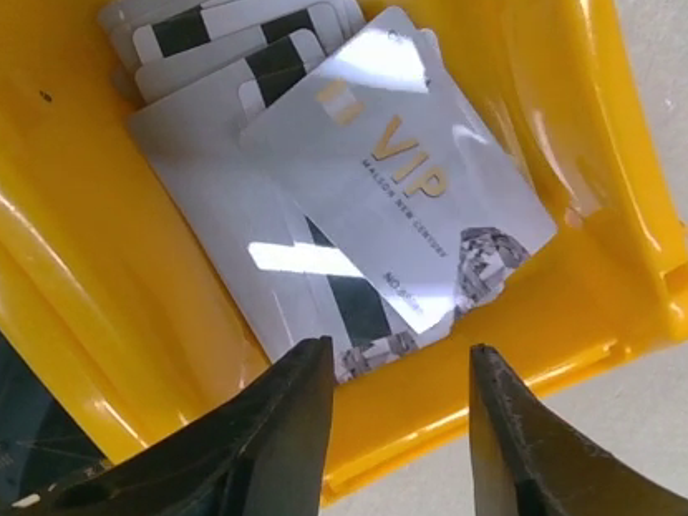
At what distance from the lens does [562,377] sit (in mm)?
200

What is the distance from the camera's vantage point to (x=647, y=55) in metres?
0.208

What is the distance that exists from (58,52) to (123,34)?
0.022 meters

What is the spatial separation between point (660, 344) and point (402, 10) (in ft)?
0.364

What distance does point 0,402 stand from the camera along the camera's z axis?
22.1cm

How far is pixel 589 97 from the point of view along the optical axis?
138mm

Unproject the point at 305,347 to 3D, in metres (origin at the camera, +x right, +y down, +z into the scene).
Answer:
(-0.007, 0.017, 0.141)

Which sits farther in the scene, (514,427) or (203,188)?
(203,188)

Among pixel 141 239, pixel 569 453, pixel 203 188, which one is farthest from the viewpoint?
pixel 203 188

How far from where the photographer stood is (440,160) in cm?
20.0

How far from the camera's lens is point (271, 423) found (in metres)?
0.100

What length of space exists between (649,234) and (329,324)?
0.103 m

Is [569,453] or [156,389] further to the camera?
[156,389]

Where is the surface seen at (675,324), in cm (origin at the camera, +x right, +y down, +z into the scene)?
(7.7, 1.5, 15.6)

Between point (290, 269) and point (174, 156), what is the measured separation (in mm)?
45

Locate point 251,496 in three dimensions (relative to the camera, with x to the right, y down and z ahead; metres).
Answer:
(-0.011, 0.028, 0.086)

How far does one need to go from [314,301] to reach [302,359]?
0.272 feet

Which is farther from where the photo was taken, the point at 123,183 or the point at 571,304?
the point at 571,304

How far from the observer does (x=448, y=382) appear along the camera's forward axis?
0.690ft

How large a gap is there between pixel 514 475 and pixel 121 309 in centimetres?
9.1

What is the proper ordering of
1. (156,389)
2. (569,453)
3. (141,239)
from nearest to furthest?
(569,453) → (156,389) → (141,239)

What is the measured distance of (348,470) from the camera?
205mm

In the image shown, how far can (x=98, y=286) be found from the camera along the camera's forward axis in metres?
0.142
